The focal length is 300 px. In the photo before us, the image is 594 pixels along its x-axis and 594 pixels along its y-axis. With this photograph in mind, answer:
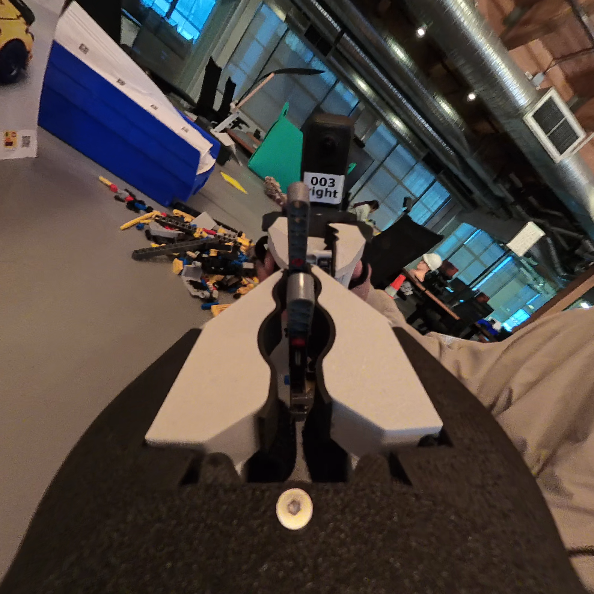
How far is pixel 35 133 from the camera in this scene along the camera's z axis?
326mm

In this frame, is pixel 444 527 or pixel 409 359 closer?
pixel 444 527

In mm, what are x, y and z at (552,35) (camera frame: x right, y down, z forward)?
(2588, -2648, 3043)

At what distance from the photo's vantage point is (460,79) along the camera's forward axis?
13.458 feet

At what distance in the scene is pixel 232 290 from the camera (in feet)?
1.315

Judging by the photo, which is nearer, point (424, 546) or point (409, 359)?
point (424, 546)

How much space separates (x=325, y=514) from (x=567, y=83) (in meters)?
5.176

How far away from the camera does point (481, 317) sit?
12.850 ft

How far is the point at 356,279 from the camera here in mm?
275

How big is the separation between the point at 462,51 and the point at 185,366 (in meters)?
4.197

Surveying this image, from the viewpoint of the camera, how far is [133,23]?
403.3 cm

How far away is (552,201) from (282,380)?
591.5 cm

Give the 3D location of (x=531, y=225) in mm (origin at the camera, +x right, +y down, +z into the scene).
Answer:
(2581, -788, 3296)

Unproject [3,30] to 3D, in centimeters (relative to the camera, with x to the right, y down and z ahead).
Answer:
(-23.2, -21.1, 24.3)

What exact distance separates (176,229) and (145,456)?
1.272 feet

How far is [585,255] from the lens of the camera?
464.2 centimetres

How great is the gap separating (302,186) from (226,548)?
9.2 cm

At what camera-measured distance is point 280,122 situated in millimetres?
1323

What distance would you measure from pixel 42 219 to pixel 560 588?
369 mm

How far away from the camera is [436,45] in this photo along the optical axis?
3989 millimetres
